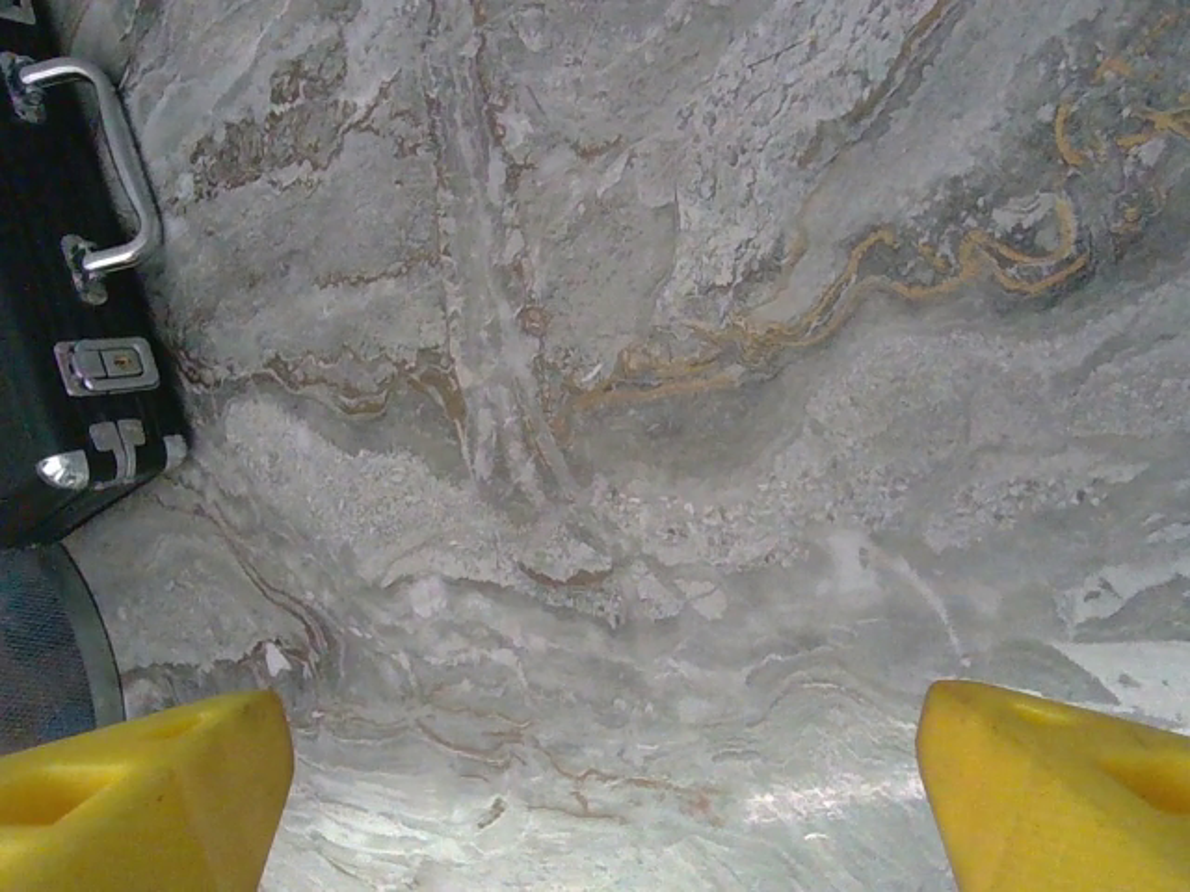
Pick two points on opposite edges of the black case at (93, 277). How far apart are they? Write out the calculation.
Physical size ≈ 22.2 cm
Edge pixels: (93, 67), (93, 513)
Size in the image = 513 − 67 = 446 px
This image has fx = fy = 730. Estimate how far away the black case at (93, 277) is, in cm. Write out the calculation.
Distance from the camera = focal length × physical size / size in the image = 730 × 22.2 / 446 = 36.3 cm
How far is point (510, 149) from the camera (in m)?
0.227
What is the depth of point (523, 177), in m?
0.226
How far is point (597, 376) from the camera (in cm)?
22.4
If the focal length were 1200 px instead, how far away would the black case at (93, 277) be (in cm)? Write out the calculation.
Distance from the camera = focal length × physical size / size in the image = 1200 × 22.2 / 446 = 59.7 cm
